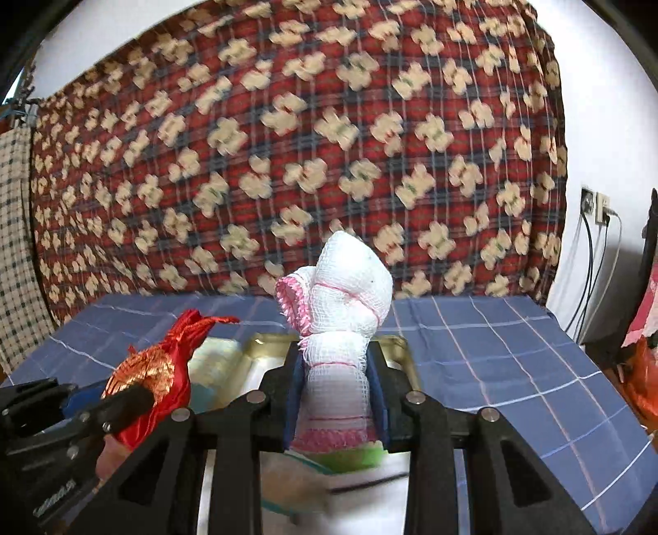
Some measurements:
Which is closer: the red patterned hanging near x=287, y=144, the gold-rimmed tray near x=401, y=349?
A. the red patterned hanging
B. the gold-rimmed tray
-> B. the gold-rimmed tray
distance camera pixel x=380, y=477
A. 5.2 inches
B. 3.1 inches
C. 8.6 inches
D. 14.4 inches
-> A. 5.2 inches
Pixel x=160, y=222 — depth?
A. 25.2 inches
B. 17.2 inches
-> B. 17.2 inches
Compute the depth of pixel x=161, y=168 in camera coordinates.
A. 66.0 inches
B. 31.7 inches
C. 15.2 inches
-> C. 15.2 inches
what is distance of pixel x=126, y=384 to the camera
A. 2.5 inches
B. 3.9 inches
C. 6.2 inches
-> B. 3.9 inches
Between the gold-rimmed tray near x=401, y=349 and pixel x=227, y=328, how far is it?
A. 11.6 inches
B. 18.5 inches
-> A. 11.6 inches
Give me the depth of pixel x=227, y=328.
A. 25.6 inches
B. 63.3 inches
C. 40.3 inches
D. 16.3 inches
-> D. 16.3 inches
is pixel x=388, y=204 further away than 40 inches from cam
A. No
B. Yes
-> A. No
